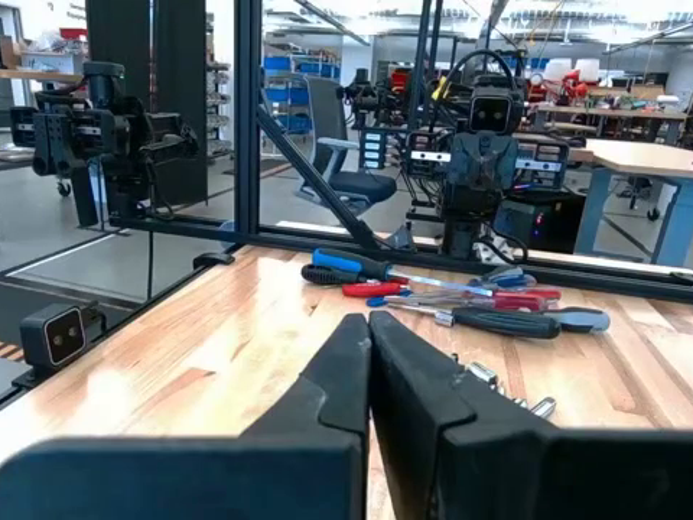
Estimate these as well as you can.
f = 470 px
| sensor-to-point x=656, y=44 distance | 387.2 centimetres |
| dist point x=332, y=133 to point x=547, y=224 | 115.5 centimetres |
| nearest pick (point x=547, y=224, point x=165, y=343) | point x=165, y=343 |
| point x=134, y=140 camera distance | 80.7 centimetres |
